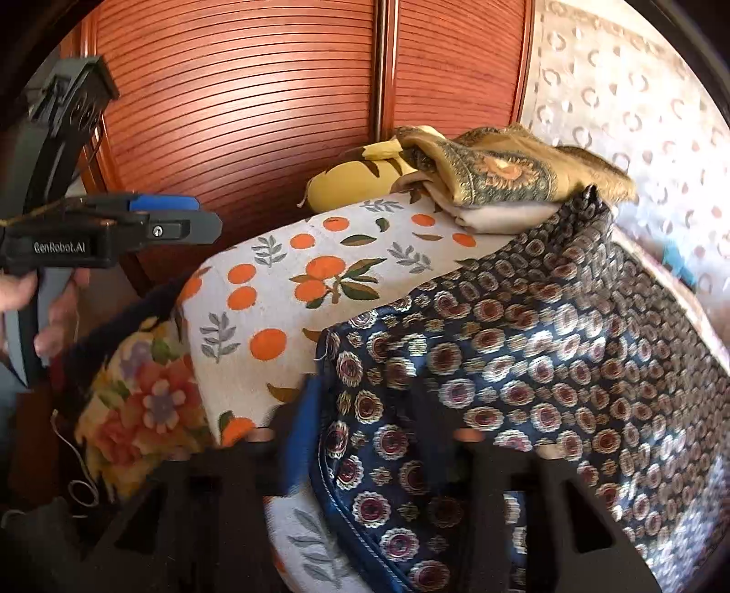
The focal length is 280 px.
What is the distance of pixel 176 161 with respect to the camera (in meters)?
0.405

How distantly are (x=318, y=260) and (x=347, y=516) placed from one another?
0.470 ft

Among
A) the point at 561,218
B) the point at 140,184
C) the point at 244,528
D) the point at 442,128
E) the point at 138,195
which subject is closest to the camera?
the point at 244,528

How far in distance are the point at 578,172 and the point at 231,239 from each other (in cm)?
66.0

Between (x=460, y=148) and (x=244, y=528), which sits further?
(x=460, y=148)

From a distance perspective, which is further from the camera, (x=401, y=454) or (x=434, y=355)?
(x=434, y=355)

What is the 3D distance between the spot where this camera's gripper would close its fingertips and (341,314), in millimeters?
41

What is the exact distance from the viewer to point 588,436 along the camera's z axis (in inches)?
3.66

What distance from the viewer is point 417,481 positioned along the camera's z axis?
84 mm

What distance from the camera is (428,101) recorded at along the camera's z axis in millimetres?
623

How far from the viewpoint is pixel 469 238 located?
20.0cm

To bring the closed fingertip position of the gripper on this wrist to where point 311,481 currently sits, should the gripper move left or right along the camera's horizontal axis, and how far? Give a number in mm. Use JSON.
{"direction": "left", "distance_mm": 20}

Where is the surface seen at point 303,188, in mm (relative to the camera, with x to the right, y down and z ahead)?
(-144, -294, 632)

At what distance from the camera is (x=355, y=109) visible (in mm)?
555

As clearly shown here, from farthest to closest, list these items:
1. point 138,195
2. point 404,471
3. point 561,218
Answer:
point 561,218, point 138,195, point 404,471

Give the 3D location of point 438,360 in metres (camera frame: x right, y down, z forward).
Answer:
(0.030, 0.020, 0.112)

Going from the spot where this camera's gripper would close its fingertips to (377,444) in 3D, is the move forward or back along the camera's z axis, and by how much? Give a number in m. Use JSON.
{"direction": "back", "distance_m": 0.036}

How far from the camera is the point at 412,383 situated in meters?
0.102

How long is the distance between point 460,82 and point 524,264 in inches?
32.50

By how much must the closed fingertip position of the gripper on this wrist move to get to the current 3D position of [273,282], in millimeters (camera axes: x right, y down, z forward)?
(-54, -53, 33)

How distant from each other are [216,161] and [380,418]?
57.9 cm

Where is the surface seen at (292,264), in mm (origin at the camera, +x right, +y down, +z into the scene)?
(-44, -28, 173)

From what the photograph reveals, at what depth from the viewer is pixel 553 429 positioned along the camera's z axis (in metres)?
0.097

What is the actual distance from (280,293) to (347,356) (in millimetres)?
66

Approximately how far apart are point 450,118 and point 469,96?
0.121m

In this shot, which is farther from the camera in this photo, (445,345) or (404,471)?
(445,345)

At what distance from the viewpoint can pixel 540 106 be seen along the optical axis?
1.286 meters
